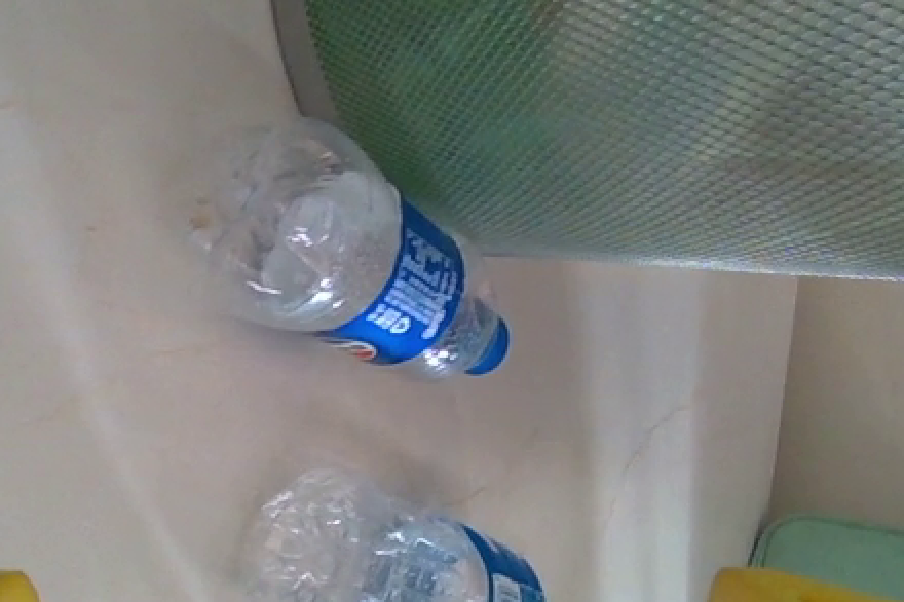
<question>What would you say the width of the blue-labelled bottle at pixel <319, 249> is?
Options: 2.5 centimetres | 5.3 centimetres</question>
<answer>5.3 centimetres</answer>
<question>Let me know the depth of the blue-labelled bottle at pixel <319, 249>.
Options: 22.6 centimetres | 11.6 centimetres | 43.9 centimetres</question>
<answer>22.6 centimetres</answer>
